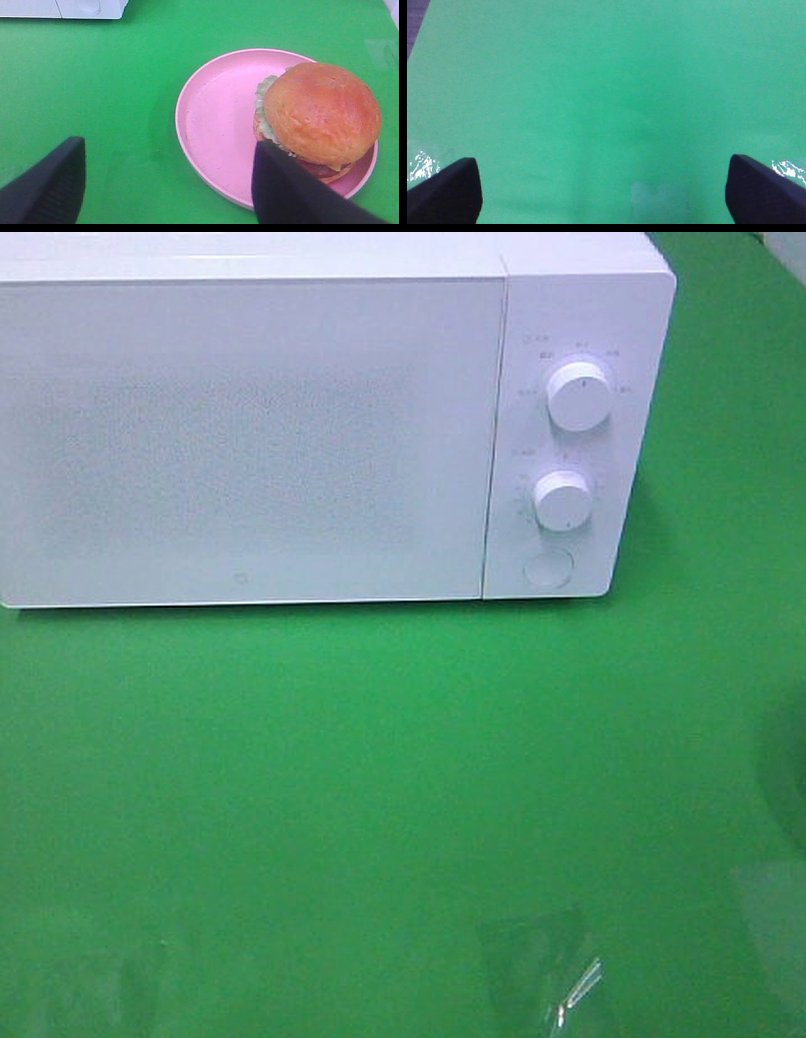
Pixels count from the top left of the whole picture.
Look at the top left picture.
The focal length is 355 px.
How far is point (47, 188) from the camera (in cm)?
8.2
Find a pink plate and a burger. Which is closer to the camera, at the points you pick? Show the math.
Pink plate: at (218, 123), depth ≈ 40.9 cm
Burger: at (318, 116), depth ≈ 30.6 cm
Comparison: 30.6 < 40.9
Closer to the camera: burger
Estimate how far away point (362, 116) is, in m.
0.30
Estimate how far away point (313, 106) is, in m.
0.31
